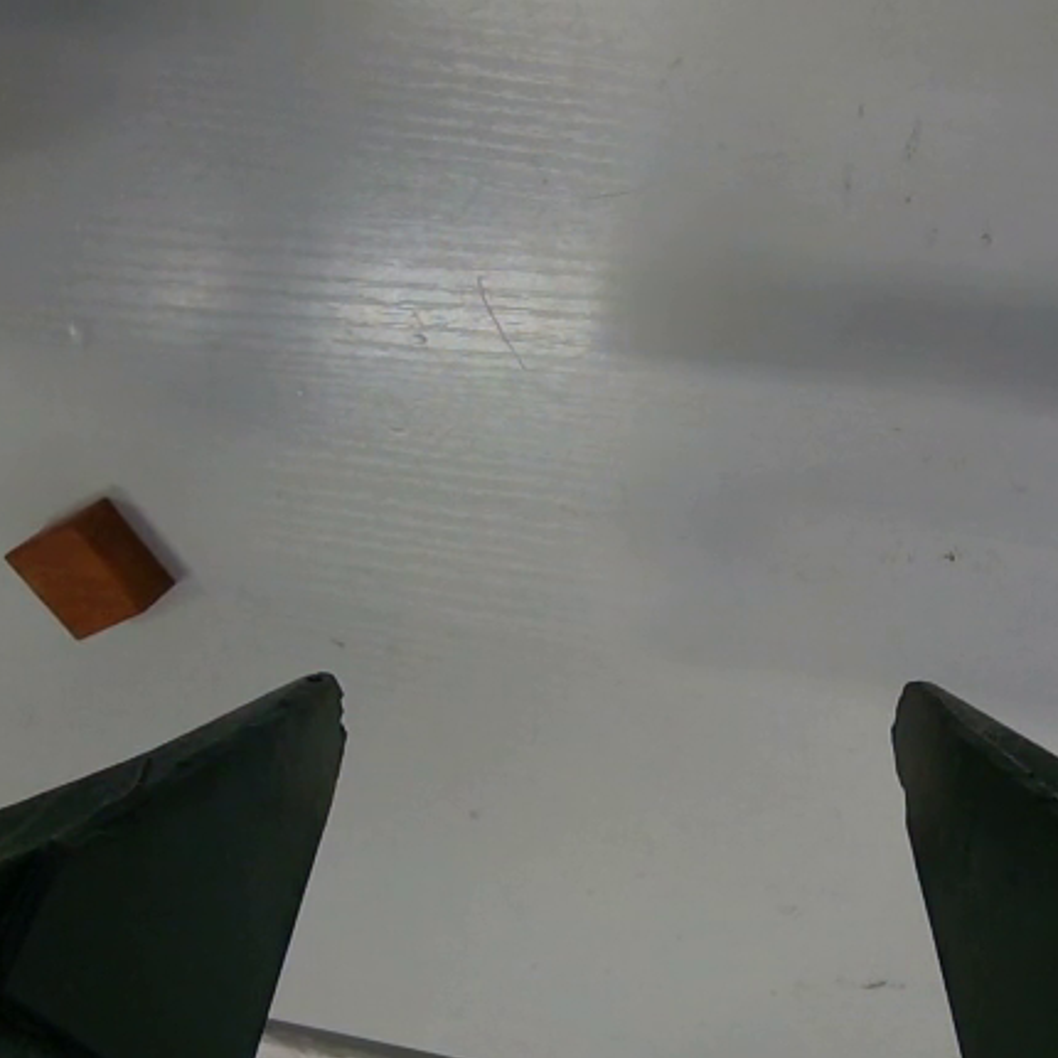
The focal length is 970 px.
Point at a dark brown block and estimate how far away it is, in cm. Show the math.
Position in the image: (92, 567)
Endpoints: (54, 525), (129, 617)
Apparent span = √((129 - 54)² + (617 - 525)²) = 119 px
Physical span ≈ 3.0 cm
Distance from the camera = focal length × physical span / apparent span = 970 × 3.0 / 119 = 24.5 cm
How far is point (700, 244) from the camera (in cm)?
19.5
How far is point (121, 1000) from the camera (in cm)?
9.0
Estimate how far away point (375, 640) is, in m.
0.27
